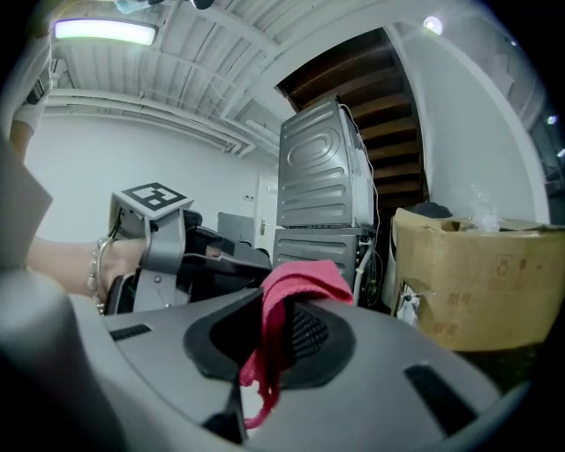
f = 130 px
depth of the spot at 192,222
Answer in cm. 12.2 centimeters
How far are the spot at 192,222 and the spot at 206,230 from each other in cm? 1.7 centimeters
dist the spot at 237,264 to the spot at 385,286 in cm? 130.3 centimeters
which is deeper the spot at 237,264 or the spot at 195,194 The spot at 195,194
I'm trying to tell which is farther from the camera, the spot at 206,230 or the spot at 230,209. The spot at 230,209
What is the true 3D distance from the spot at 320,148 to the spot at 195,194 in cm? 178.7 centimeters
